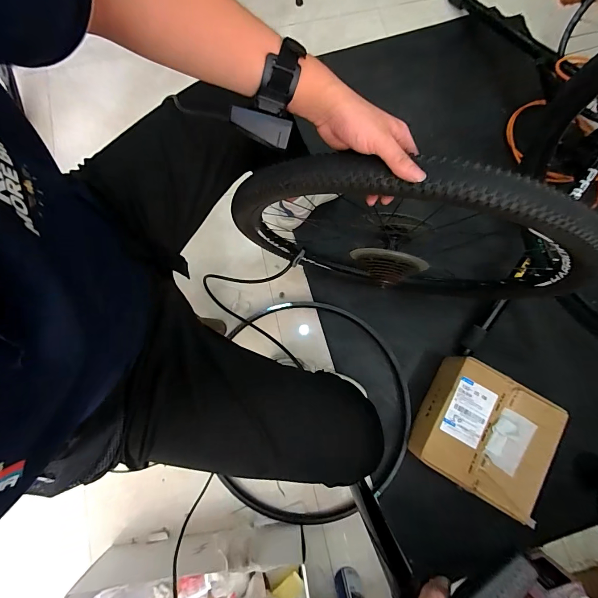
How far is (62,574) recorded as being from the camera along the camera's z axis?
860mm

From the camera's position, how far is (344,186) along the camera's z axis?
391 millimetres

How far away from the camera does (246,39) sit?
290mm

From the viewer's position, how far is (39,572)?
0.854 metres

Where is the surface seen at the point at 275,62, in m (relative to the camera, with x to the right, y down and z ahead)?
(-0.023, -0.231, 0.304)

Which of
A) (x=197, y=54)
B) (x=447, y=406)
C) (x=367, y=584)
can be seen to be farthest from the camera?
(x=367, y=584)

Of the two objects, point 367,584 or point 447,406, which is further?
point 367,584

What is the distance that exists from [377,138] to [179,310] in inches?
13.80

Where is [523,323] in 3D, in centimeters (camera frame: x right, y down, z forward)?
(67.7, 6.7, 102.2)

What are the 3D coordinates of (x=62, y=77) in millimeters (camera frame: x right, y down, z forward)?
(-849, -796, 1104)

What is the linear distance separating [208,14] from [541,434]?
1.024 metres

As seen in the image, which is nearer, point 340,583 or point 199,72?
point 199,72

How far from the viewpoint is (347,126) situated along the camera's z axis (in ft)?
1.086

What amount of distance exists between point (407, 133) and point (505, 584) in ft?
1.415

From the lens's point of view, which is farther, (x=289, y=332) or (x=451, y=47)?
(x=451, y=47)

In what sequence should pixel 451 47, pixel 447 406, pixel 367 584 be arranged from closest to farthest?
pixel 447 406, pixel 367 584, pixel 451 47

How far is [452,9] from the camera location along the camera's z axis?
3.966 ft

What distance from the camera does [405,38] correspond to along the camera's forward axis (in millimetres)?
1182

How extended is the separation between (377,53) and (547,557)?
64.17 inches

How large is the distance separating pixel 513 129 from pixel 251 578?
1.538m

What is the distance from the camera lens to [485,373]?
84.6cm

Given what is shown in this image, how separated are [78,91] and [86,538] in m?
1.431

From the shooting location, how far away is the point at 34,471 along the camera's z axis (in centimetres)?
21.7
